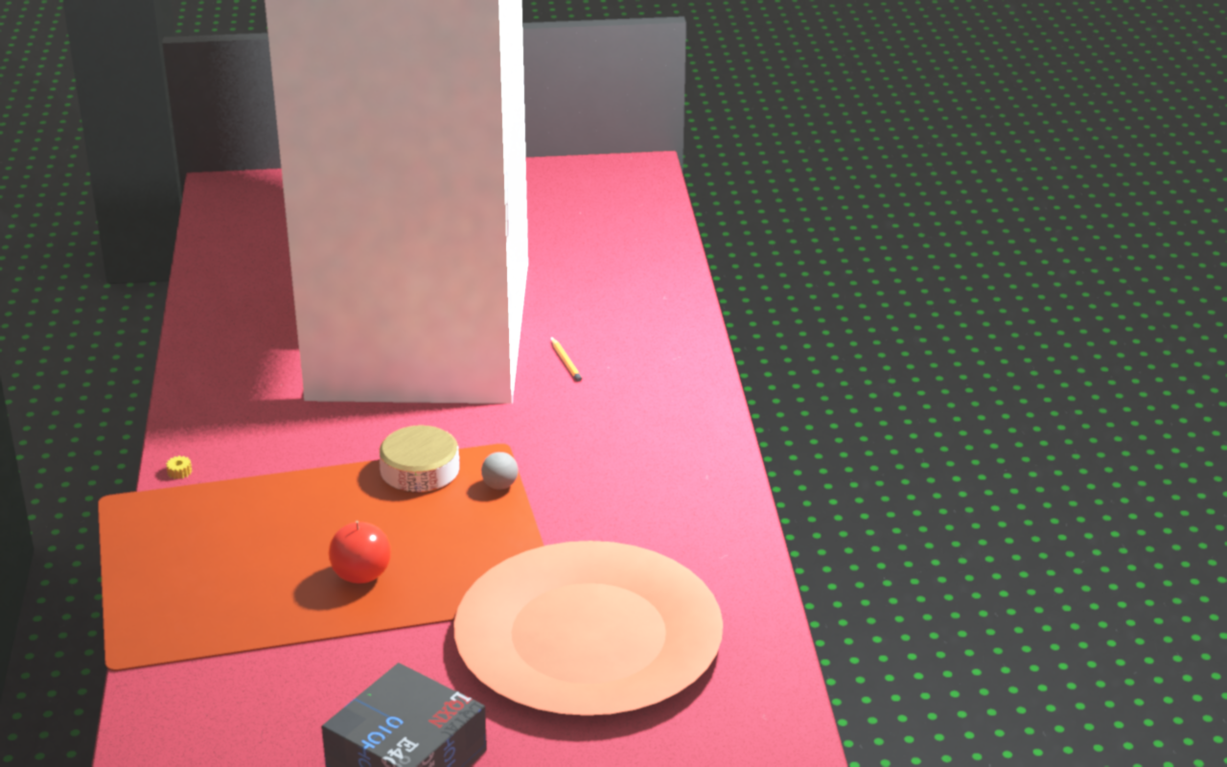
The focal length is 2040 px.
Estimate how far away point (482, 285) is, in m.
2.252
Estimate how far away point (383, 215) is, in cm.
220.7
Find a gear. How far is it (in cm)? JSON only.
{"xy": [178, 467], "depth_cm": 221.0}
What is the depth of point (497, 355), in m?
2.302
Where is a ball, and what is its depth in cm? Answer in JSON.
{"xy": [499, 471], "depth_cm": 216.8}
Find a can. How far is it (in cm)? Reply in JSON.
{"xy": [419, 458], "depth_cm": 218.0}
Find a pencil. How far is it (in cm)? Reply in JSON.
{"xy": [567, 360], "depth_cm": 239.9}
